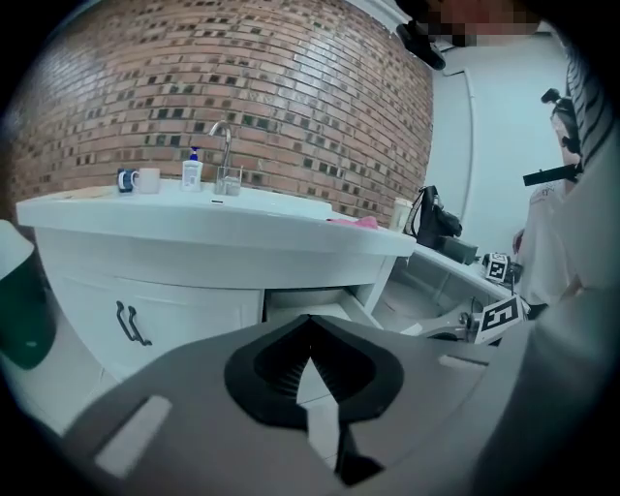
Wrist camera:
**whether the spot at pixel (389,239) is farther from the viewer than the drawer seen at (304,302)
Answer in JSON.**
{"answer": false}

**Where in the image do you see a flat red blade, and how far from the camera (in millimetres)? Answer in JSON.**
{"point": null, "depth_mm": null}

